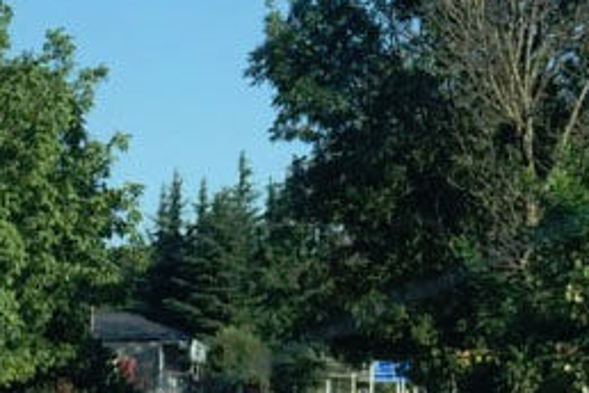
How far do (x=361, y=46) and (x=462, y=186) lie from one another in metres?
4.95

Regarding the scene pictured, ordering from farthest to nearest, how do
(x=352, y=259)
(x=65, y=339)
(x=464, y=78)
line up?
(x=65, y=339), (x=352, y=259), (x=464, y=78)

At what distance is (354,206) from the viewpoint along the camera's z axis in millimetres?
38386

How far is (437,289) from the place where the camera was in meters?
37.0

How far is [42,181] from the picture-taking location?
3983cm

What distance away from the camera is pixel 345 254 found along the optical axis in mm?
40468

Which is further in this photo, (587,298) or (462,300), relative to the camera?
(462,300)

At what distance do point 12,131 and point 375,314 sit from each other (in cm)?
1040

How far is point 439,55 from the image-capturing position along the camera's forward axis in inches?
1354

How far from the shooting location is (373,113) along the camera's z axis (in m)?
36.9

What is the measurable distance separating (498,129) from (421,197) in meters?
3.80

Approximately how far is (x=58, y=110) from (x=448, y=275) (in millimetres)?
11677

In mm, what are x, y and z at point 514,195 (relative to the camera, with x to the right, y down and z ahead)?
(4624, -37, 32867)

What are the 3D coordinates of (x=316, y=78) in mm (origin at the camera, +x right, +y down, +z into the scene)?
(534, -2884, 37797)

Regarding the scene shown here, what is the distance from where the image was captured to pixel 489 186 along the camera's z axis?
33.6 meters

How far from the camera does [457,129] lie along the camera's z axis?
34.7 m

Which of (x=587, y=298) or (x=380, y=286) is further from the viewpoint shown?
(x=380, y=286)

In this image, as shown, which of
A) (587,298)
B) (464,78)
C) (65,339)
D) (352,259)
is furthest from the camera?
(65,339)

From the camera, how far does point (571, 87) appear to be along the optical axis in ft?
113

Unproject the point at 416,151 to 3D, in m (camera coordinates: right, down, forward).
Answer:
(2.86, -1.05, 36.38)

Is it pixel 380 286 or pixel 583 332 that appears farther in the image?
pixel 380 286

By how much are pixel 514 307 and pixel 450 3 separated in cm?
1383

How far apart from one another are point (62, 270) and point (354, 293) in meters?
8.28
